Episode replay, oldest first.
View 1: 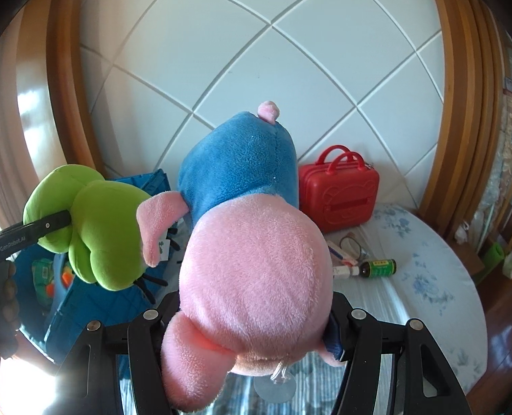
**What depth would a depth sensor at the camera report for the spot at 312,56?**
545 mm

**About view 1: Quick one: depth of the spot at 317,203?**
638 mm

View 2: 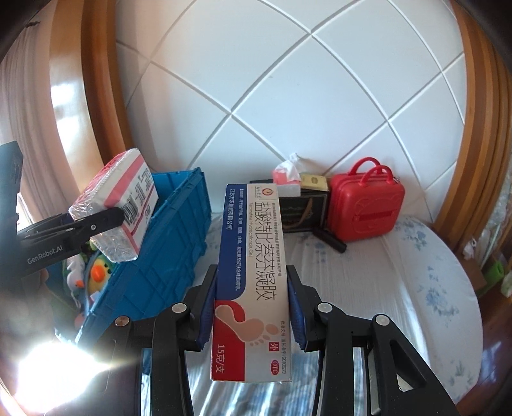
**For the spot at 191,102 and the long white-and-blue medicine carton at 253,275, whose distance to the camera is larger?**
the spot at 191,102

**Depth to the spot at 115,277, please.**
260 mm

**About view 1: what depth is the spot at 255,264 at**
76 mm

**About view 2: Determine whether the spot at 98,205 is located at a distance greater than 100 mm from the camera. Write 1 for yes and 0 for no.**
1

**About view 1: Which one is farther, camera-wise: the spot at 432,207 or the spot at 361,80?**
the spot at 432,207

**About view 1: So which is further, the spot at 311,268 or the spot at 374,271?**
the spot at 374,271

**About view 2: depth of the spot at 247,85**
563 mm

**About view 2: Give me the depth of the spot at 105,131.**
577 mm

